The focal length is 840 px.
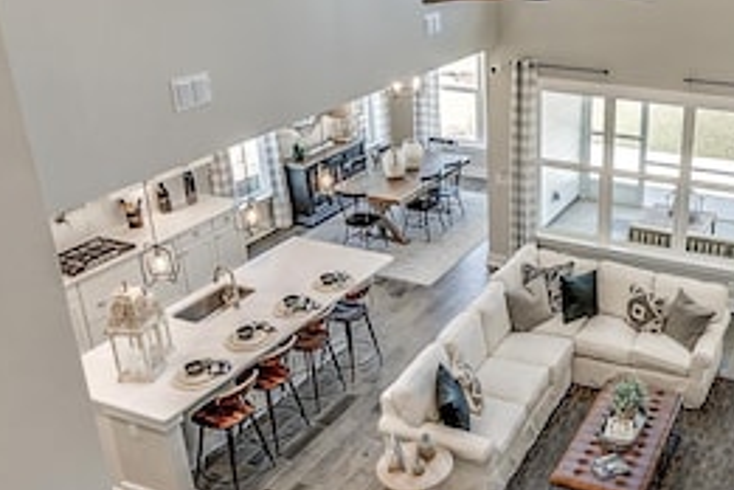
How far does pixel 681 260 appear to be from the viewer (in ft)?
27.0

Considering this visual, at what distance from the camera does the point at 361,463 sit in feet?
21.4

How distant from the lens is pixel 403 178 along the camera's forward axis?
35.2ft

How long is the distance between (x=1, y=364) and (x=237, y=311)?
12.5ft

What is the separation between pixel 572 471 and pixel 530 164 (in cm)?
403

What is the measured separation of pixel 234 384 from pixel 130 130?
2.34 meters

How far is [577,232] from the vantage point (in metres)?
9.02

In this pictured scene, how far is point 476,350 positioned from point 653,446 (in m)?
1.69

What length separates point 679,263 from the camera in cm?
822

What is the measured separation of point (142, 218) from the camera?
9.24 m

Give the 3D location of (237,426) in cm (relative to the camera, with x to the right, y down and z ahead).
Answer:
(-86, 129, 640)

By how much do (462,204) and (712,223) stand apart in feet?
12.9

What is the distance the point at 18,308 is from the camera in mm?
3368

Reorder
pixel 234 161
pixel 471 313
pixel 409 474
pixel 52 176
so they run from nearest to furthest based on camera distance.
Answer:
pixel 52 176, pixel 409 474, pixel 471 313, pixel 234 161

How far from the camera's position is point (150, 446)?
6.20 m

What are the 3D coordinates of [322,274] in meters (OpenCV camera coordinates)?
(-0.33, 0.25, 7.59)

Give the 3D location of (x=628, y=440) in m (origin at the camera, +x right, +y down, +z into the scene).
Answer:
(1.83, 1.37, 5.67)

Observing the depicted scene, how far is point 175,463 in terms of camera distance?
6.15 m

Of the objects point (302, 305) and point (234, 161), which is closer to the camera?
point (302, 305)

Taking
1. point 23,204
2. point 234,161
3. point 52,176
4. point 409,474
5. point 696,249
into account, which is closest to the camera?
point 23,204

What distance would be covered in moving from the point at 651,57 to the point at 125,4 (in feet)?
16.0

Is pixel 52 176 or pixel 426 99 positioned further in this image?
pixel 426 99

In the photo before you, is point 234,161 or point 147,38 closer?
point 147,38
